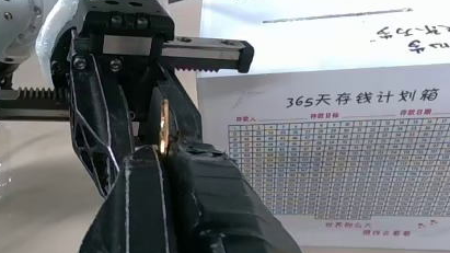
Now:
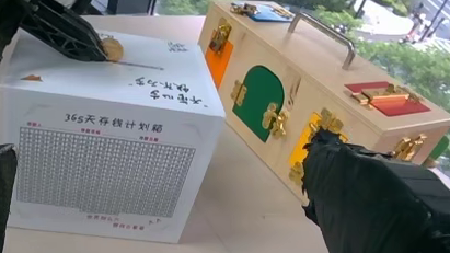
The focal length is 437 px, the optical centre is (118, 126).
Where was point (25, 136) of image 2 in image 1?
[236, 135]
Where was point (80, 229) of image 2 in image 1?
[317, 241]
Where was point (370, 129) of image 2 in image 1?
out of view
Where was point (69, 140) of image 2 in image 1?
[294, 132]
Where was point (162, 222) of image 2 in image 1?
[440, 224]
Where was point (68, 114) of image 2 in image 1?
[290, 98]
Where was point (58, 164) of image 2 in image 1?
[282, 165]
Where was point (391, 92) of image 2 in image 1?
out of view
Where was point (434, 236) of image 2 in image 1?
on the gripper
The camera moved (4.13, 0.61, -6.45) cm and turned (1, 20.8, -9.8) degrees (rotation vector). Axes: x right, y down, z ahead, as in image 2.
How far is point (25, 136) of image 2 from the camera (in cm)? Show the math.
Match in image 1: (236, 135)
Lens distortion: small
Without the rotation = (236, 135) rotated by (-1, -20.8, 9.8) degrees = (71, 148)
Parallax in x = 71 − 25 = 46 px
Pixels from centre = 71 − 118 = -47 px
Depth = (focal length × move right − pixels from centre × move ahead) ÷ parallax = (437 × 4.13 − (-47) × (-6.45)) ÷ 46 = (1804.81 − 303.15) ÷ 46 = 1501.66 ÷ 46 = 32.6 cm
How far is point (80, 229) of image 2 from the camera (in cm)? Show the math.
Match in image 1: (317, 241)
Lens distortion: small
Without the rotation = (317, 241) rotated by (-1, -20.8, 9.8) degrees = (127, 256)
Parallax in x = 127 − 80 = 47 px
Pixels from centre = 127 − 118 = 9 px
Depth = (focal length × move right − pixels from centre × move ahead) ÷ parallax = (437 × 4.13 − 9 × (-6.45)) ÷ 47 = (1804.81 − (-58.05)) ÷ 47 = 1862.86 ÷ 47 = 39.6 cm
